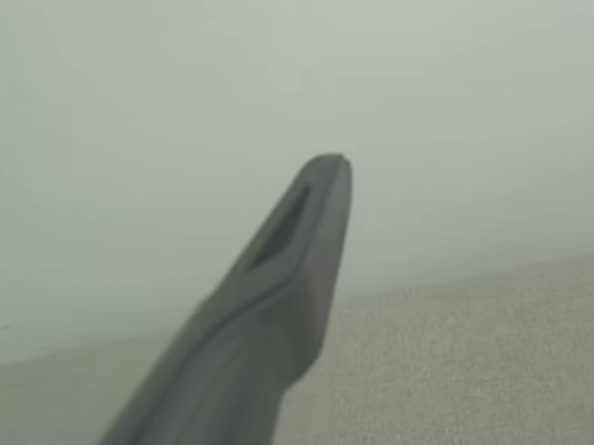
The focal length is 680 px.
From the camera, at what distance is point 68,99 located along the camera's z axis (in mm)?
614

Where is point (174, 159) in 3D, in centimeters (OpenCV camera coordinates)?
(-10.0, -5.6, 62.4)

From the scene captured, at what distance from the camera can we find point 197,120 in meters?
0.61

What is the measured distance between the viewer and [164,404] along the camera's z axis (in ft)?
0.25

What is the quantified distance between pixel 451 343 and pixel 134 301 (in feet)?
1.20

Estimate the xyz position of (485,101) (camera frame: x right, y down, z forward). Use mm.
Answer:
(157, -103, 561)

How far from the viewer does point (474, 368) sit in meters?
0.38

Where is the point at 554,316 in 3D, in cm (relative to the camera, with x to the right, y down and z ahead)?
(15.4, 6.0, 40.0)

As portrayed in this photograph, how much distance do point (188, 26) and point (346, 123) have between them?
14.7 centimetres

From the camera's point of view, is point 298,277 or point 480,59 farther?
point 480,59

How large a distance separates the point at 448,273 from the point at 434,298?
0.595 feet

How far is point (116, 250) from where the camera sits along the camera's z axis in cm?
66.9

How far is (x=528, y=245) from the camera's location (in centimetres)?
61.5

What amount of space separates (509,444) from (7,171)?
1.614 ft

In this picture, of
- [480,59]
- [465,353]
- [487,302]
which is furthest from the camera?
[480,59]

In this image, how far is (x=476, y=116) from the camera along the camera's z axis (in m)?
0.57

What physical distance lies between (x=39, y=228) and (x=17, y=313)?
0.09 metres

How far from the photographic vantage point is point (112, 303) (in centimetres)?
69.4

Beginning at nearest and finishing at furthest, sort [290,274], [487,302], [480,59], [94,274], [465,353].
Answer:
[290,274] → [465,353] → [487,302] → [480,59] → [94,274]

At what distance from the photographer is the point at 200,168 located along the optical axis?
62.4 cm

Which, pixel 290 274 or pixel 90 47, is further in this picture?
pixel 90 47

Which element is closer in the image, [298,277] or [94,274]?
[298,277]

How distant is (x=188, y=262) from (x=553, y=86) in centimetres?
36.1
